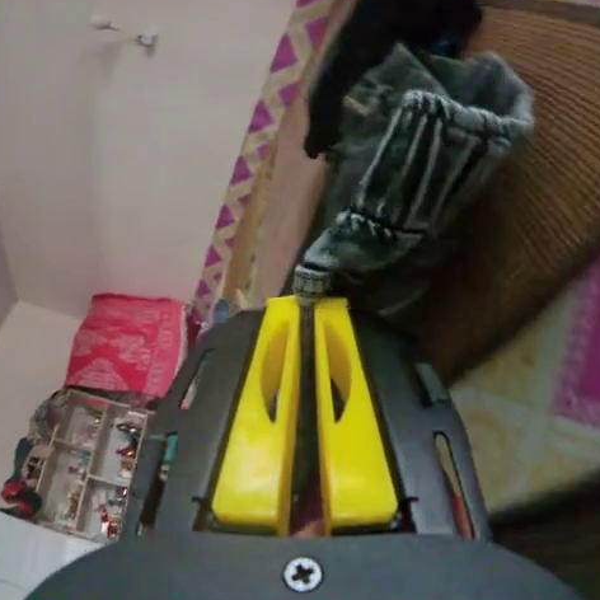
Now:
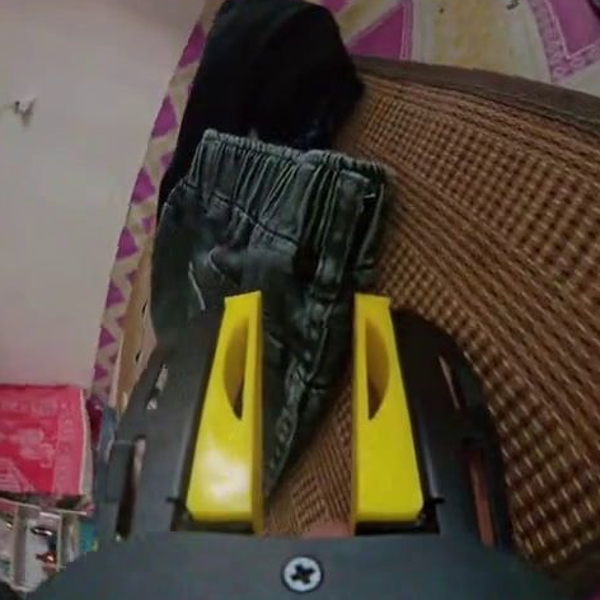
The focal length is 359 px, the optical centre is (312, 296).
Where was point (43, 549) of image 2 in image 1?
[125, 445]
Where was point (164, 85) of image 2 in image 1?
[284, 23]
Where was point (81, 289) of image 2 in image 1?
[195, 209]
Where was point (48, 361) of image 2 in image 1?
[156, 276]
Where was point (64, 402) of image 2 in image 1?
[166, 313]
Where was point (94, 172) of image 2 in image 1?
[214, 101]
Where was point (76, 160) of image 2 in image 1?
[197, 90]
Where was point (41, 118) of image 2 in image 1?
[164, 51]
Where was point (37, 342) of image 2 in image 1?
[147, 257]
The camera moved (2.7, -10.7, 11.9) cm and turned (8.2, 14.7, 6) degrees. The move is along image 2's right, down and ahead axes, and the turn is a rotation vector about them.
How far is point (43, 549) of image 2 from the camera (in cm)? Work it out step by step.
In image 1: (125, 445)
Lens distortion: too large to triangulate
Estimated depth ≈ 178.2 cm
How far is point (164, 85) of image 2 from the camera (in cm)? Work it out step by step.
In image 1: (284, 23)
Lens distortion: too large to triangulate
Estimated depth ≈ 150.0 cm
